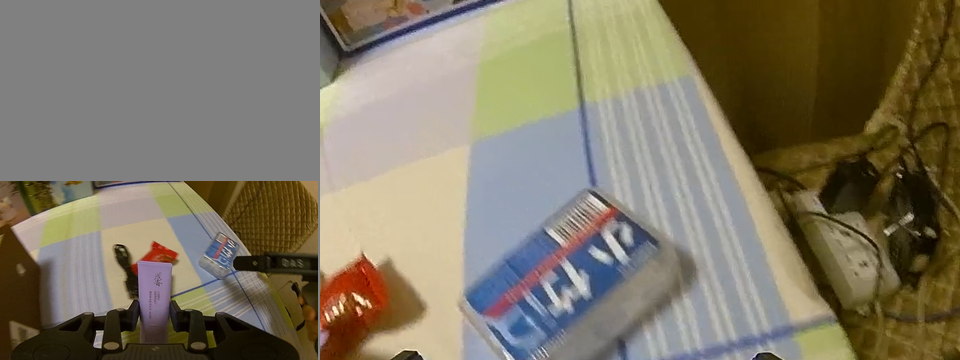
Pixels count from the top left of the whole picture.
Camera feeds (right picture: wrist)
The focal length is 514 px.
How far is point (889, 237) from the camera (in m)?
0.521
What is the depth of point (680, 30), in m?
0.609
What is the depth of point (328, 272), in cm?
29.7
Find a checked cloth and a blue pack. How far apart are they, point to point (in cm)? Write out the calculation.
Checked cloth: at (423, 143), depth ≈ 34.3 cm
Blue pack: at (578, 289), depth ≈ 21.1 cm
Gap across the image ≈ 14.0 cm
Depth gap = 34.3 - 21.1 = 13.2 cm
Straight-line distance = sqrt(gap across the image^2 + depth gap^2) = sqrt(14.0^2 + 13.2^2) = 19.2 cm
